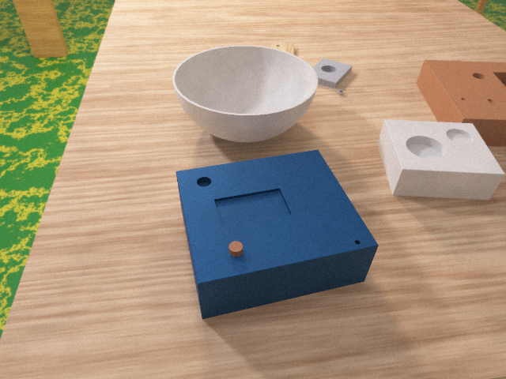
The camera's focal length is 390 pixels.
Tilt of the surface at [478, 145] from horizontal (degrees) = 0
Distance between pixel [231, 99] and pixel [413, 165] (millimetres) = 298
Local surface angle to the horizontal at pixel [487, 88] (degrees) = 0
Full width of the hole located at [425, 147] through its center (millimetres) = 48
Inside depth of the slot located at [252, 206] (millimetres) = 4
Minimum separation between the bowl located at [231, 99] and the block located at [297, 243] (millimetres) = 57
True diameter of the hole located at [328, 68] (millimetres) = 28
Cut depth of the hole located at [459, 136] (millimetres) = 6
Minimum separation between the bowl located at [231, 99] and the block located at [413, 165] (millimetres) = 101
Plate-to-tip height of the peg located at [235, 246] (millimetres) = 7
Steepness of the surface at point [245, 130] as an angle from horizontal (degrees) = 69
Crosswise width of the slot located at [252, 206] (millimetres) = 38
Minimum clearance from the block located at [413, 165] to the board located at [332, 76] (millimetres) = 161
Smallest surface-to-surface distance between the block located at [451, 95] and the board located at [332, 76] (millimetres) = 116
